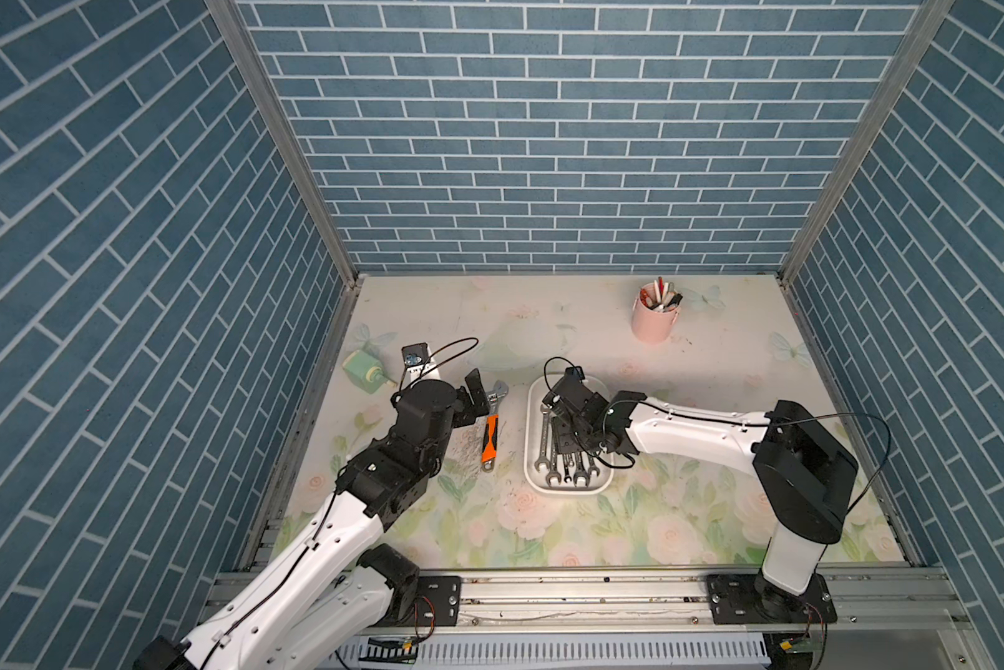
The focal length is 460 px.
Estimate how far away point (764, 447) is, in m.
0.495
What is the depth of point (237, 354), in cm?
81.8
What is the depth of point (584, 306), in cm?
115.9
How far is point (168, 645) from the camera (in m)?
0.403
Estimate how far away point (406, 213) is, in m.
1.116
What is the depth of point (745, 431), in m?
0.510
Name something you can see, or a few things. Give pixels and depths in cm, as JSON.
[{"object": "pink pen cup", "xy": [651, 323], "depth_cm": 103.6}]
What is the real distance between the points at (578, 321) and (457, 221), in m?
0.388
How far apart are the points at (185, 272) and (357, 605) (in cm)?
54.7
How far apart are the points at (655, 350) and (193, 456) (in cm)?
89.1
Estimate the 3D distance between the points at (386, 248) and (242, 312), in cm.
43.0
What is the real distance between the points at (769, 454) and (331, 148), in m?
1.001
